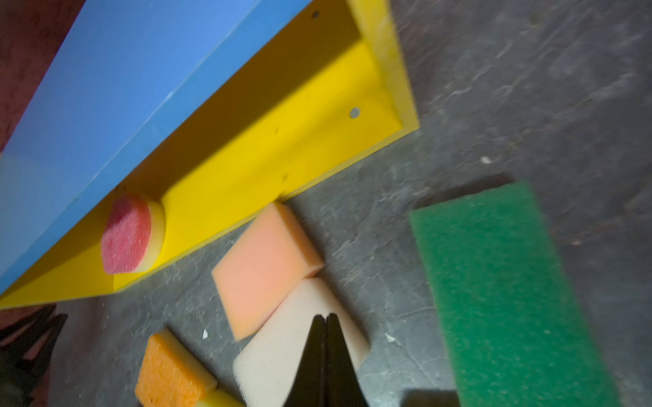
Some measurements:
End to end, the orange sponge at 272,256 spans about 4.2 in.
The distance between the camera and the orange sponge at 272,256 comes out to 8.0 in.
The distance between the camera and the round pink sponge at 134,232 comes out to 11.9 in.
